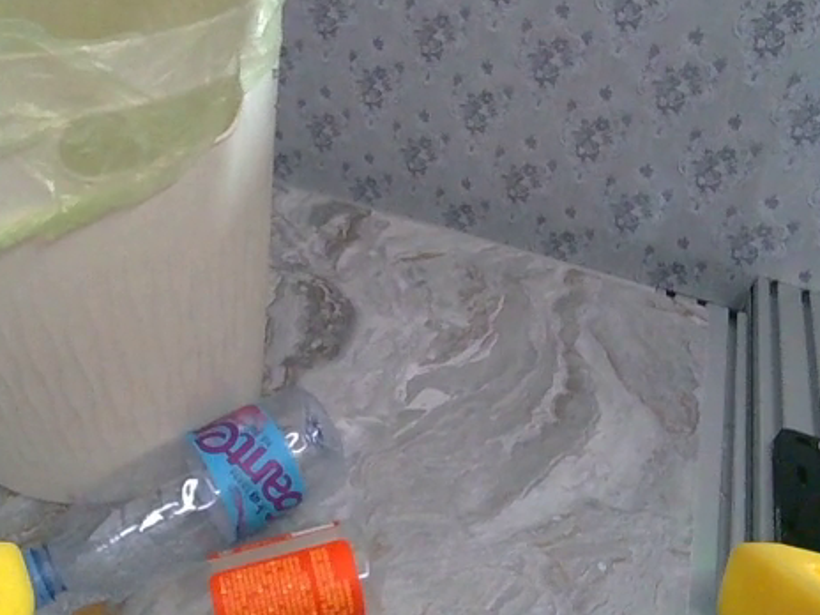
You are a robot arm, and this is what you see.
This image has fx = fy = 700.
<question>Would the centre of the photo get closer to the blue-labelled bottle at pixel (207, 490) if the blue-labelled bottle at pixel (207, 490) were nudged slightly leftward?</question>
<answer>No.</answer>
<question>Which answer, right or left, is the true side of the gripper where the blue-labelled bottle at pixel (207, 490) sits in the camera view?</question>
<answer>Left.</answer>
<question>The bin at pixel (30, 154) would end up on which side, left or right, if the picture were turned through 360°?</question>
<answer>Left.</answer>
